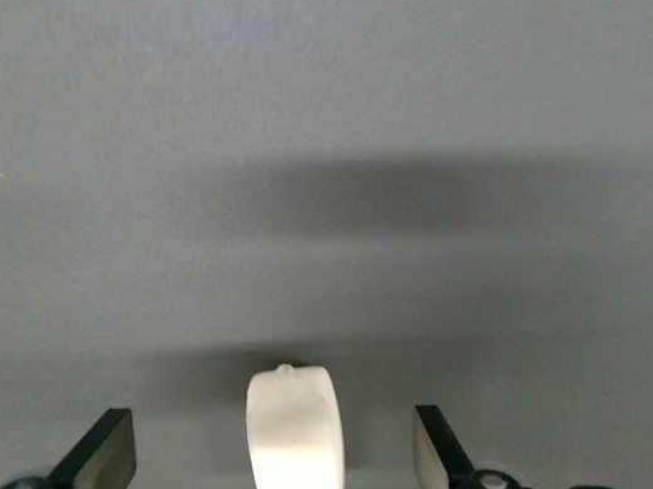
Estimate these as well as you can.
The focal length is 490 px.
1. What's the z-distance of the bun at (x=296, y=448) from the camera?
18 centimetres or so.
2. How far does the camera sit from the spot at pixel (x=160, y=126)?
It's roughly 18 centimetres from the lens.
3. How much distance separates the camera from the spot at pixel (x=21, y=302)?
Estimated at 20 centimetres.
4. How far into the scene is the spot at pixel (x=398, y=102), counting from the camera?
18 centimetres, roughly.
5. Is the spot at pixel (x=495, y=220) at less than 42 centimetres from the camera?
Yep
6. please estimate depth for the spot at pixel (x=506, y=280)
Looks like 20 centimetres.
